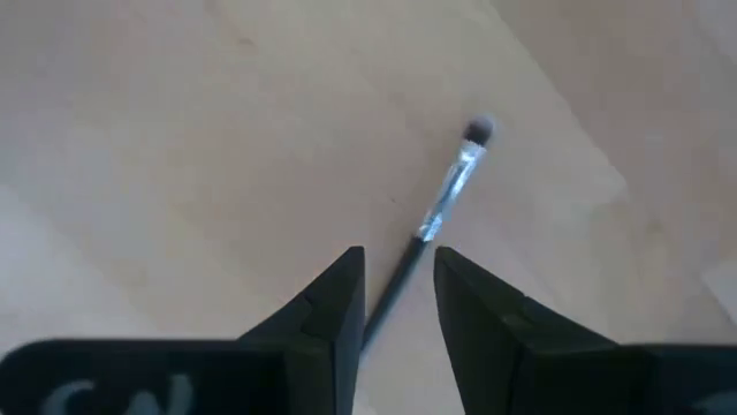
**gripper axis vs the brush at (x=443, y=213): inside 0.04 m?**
yes

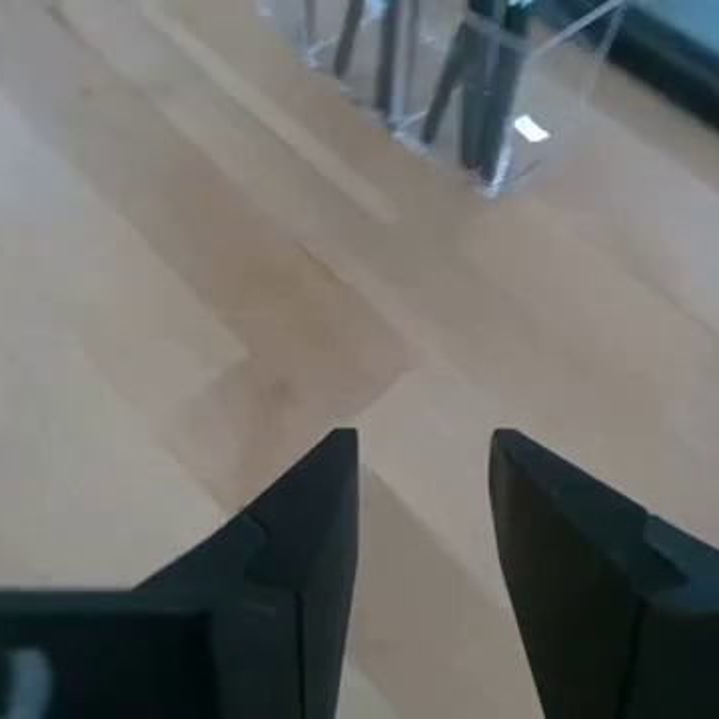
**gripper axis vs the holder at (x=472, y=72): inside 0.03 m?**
no

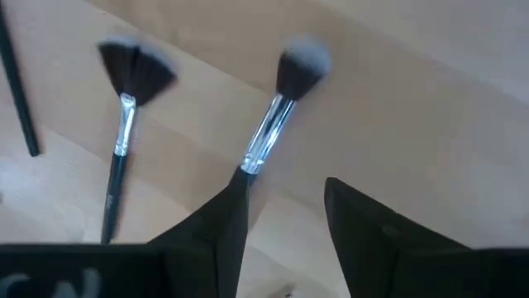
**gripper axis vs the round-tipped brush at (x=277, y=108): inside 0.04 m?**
yes

